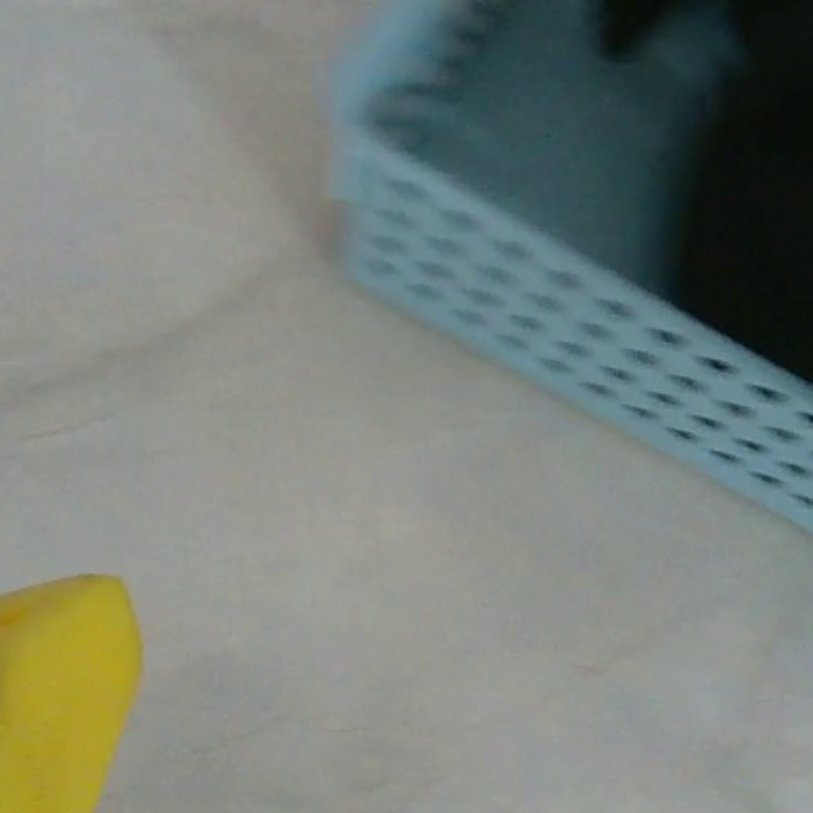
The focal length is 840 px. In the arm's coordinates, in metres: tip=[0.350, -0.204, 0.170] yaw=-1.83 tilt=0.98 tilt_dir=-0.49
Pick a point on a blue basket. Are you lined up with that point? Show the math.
Blue basket: pixel (508, 172)
Going straight down, the gripper lands at: (339, 693)
Gap right in the picture ~ 0.040 m
Gap up in the picture ~ 0.164 m
Picture right, in the arm's axes = (cos(yaw), sin(yaw)) = (cos(-1.83), sin(-1.83)) = (-0.256, -0.967)
Picture up, in the arm's axes = (-sin(yaw), cos(yaw)) = (0.967, -0.256)
Move = gap right * picture right + gap up * picture up = 0.040 * (-0.256, -0.967) + 0.164 * (0.967, -0.256) = (0.148, -0.081) m
New position = tip + move = (0.350, -0.204) + (0.148, -0.081) = (0.498, -0.285) m
Length of the move = sqrt(0.148**2 + (-0.081)**2) = 0.169 m
Lined up (within 0.02 m)? 0.169 >= 0.02, so no
